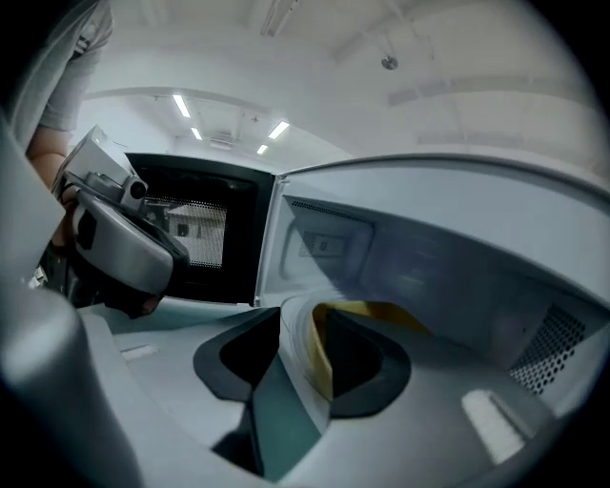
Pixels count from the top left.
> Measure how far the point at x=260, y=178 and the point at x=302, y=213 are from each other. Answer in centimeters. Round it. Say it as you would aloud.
ten centimetres
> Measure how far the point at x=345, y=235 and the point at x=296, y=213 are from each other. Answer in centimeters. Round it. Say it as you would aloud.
fourteen centimetres
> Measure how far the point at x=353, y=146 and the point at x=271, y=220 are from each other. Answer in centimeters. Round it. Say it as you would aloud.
three hundred four centimetres
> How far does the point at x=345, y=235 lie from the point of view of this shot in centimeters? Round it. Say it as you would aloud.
thirty-three centimetres
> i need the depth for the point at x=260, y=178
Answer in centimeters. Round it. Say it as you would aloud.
twenty-two centimetres
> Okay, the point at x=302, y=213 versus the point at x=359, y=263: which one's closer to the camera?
the point at x=302, y=213
